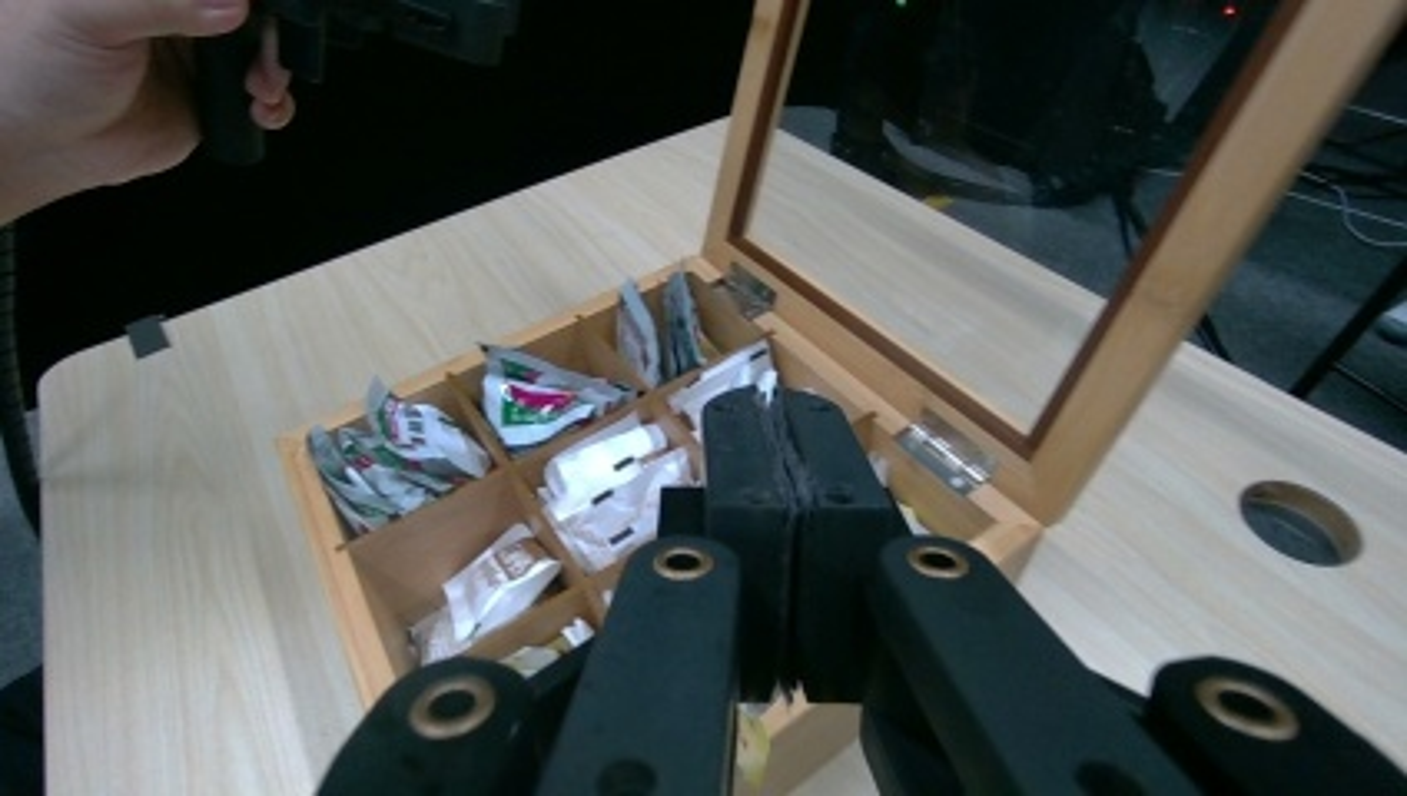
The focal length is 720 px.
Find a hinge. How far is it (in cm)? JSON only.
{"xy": [934, 442], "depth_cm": 29.7}
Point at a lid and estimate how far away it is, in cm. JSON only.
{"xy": [1017, 379], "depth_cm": 27.5}
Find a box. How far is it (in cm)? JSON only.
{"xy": [990, 472], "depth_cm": 28.2}
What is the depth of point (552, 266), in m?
0.533
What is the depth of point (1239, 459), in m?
0.377
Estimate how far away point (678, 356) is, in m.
0.342
